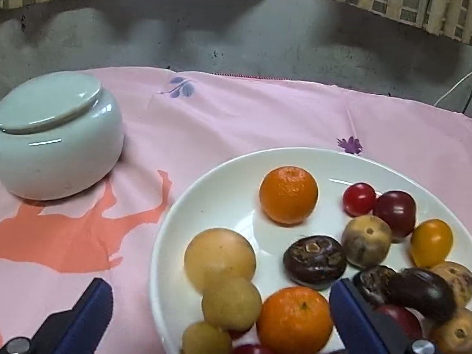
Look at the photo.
**Question:** Does the lidded pot at 55,139 appear somewhere other than right of the photo's centre?
**Answer:** yes

**Question:** Would the small tan fruit at 231,304 fit inside a box that only just holds the lidded pot at 55,139?
**Answer:** yes

